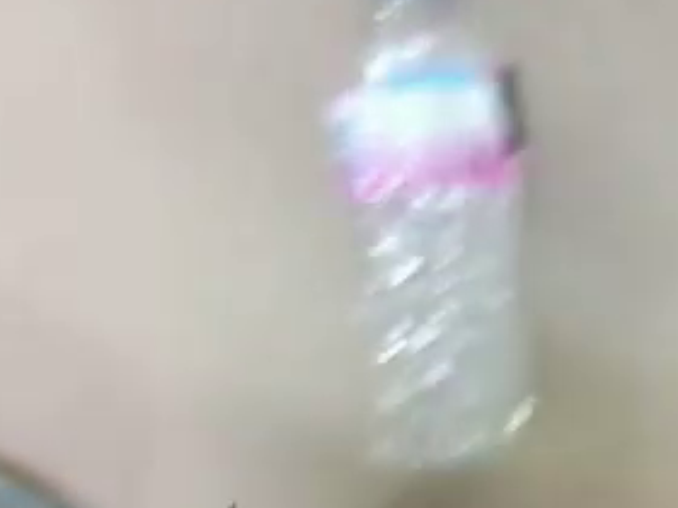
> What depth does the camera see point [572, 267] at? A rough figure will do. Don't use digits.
Twenty-eight centimetres
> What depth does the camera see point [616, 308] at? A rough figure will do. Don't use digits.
Twenty-eight centimetres
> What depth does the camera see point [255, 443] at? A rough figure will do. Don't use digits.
Twenty-nine centimetres
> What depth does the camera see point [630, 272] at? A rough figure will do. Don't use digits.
Twenty-eight centimetres
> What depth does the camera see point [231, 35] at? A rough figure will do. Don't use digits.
Thirty centimetres
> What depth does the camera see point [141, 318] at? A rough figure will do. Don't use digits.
Thirty centimetres
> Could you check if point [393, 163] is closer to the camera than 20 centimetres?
No
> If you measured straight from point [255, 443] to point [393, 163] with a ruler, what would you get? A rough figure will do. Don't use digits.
Eleven centimetres
